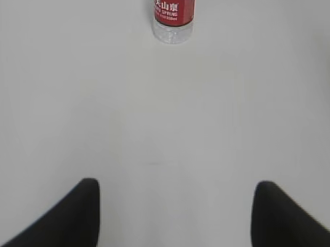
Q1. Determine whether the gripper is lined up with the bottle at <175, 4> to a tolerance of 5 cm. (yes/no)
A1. yes

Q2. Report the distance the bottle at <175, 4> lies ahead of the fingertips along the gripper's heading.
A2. 41.7 cm

